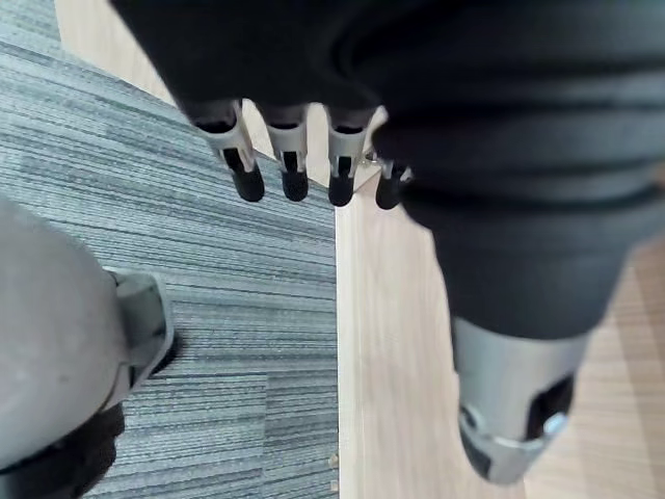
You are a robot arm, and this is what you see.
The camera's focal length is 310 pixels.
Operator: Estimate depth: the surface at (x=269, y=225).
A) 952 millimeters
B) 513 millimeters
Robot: B
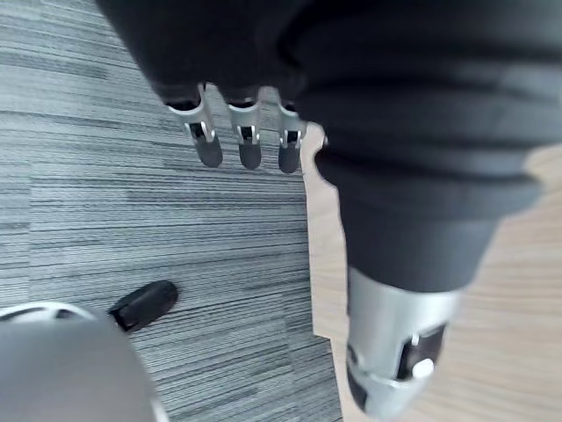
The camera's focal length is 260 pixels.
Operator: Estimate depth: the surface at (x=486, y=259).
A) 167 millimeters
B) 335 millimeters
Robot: B
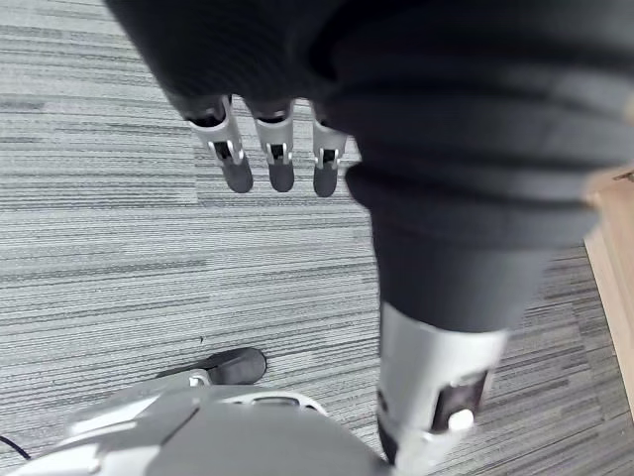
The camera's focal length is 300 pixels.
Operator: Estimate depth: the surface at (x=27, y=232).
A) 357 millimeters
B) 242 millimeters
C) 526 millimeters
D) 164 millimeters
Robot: C
